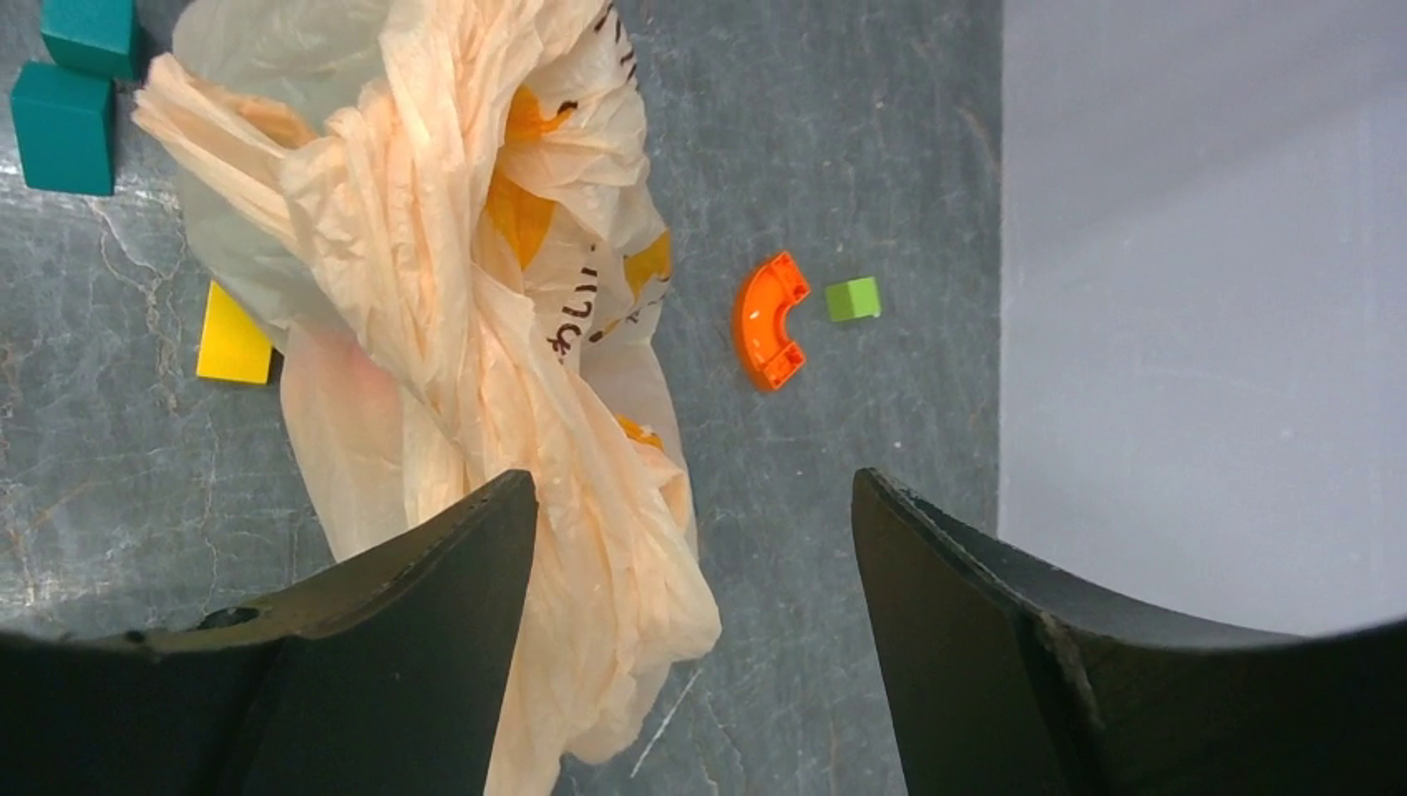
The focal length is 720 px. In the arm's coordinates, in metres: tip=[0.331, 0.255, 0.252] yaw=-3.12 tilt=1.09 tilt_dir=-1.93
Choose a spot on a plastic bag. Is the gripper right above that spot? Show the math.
Plastic bag: at (432, 239)
Going straight down, the gripper lands at: (631, 479)
Error right in the image: about -0.051 m
Error up in the image: about 0.047 m
Image right, in the arm's axes = (cos(yaw), sin(yaw)) = (cos(-3.12), sin(-3.12)) = (-1.000, -0.022)
Image up, in the arm's axes = (-sin(yaw), cos(yaw)) = (0.022, -1.000)
Move = error right * image right + error up * image up = -0.051 * (-1.000, -0.022) + 0.047 * (0.022, -1.000) = (0.052, -0.046) m
Target = tip + move = (0.331, 0.255) + (0.052, -0.046) = (0.383, 0.209) m
Length of the move = sqrt(0.052^2 + (-0.046)^2) = 0.069 m
Lined up (within 0.02 m)? 0.069 >= 0.02, so no
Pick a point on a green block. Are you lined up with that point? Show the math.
Green block: at (60, 100)
Going straight down, the gripper lands at: (631, 479)
Error right in the image: about -0.134 m
Error up in the image: about 0.142 m
Image right, in the arm's axes = (cos(yaw), sin(yaw)) = (cos(-3.12), sin(-3.12)) = (-1.000, -0.022)
Image up, in the arm's axes = (-sin(yaw), cos(yaw)) = (0.022, -1.000)
Move = error right * image right + error up * image up = -0.134 * (-1.000, -0.022) + 0.142 * (0.022, -1.000) = (0.137, -0.139) m
Target = tip + move = (0.331, 0.255) + (0.137, -0.139) = (0.468, 0.116) m
Length of the move = sqrt(0.137^2 + (-0.139)^2) = 0.195 m
Lined up (within 0.02 m)? 0.195 >= 0.02, so no
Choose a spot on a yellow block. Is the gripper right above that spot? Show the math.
Yellow block: at (236, 349)
Going straight down, the gripper lands at: (631, 479)
Error right in the image: about -0.075 m
Error up in the image: about 0.051 m
Image right, in the arm's axes = (cos(yaw), sin(yaw)) = (cos(-3.12), sin(-3.12)) = (-1.000, -0.022)
Image up, in the arm's axes = (-sin(yaw), cos(yaw)) = (0.022, -1.000)
Move = error right * image right + error up * image up = -0.075 * (-1.000, -0.022) + 0.051 * (0.022, -1.000) = (0.076, -0.049) m
Target = tip + move = (0.331, 0.255) + (0.076, -0.049) = (0.407, 0.206) m
Length of the move = sqrt(0.076^2 + (-0.049)^2) = 0.090 m
Lined up (within 0.02 m)? 0.090 >= 0.02, so no
